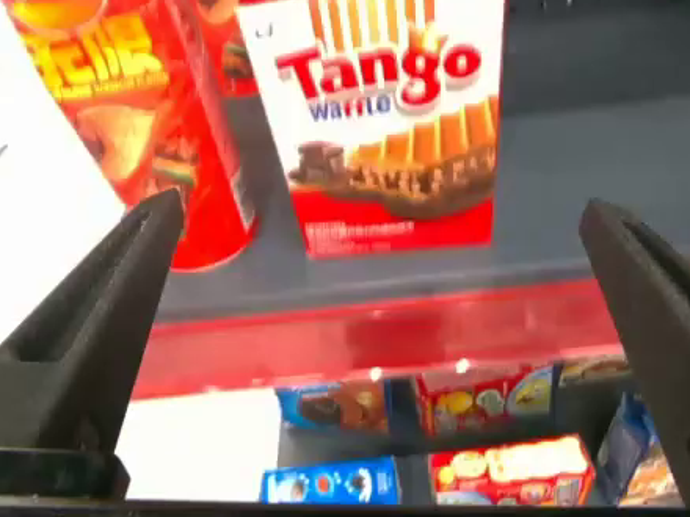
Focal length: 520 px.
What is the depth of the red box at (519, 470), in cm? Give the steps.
Physical size ~ 14.6 cm
Endpoints: (430, 470), (593, 470)
Size in pixels = 593 - 430 = 163 px
Distance from the camera = focal length * physical size / size in pixels = 520 * 14.6 / 163 = 46.6 cm
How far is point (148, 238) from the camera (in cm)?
10.6
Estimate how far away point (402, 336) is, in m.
0.246
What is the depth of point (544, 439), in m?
0.489
